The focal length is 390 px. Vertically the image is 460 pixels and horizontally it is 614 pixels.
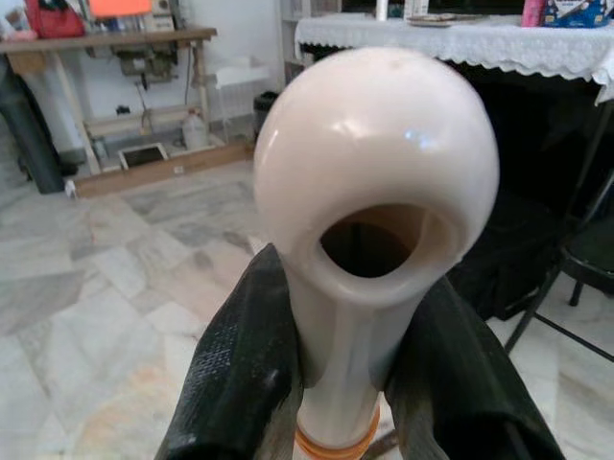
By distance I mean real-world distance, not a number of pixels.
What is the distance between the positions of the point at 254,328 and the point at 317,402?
0.096 ft

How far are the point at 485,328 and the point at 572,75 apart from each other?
4.248 ft

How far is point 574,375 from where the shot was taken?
985 millimetres

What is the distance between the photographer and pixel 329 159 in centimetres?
5.3

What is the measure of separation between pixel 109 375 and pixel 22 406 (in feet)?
0.65

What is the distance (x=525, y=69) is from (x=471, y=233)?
1.34 m

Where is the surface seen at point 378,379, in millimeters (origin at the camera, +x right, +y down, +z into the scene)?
(13, 29, 74)

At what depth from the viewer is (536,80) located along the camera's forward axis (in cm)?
115.5

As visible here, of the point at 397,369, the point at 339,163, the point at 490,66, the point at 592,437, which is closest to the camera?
the point at 339,163

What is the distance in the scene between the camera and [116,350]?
1.09 m

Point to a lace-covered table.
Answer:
[460,33]

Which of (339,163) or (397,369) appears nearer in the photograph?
(339,163)

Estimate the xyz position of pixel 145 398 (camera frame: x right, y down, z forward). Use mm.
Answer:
(-407, 424, 966)

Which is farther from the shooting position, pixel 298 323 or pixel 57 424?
pixel 57 424

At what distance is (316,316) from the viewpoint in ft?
0.20

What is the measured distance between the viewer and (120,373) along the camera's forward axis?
1029 mm

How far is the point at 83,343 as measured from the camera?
1119 millimetres

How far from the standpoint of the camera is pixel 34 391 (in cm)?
99.6
